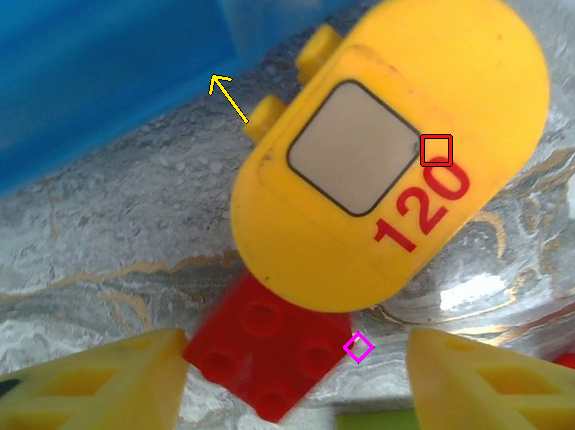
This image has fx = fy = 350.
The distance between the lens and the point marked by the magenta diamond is four inches.
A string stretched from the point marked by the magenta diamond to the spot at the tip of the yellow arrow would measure three inches.
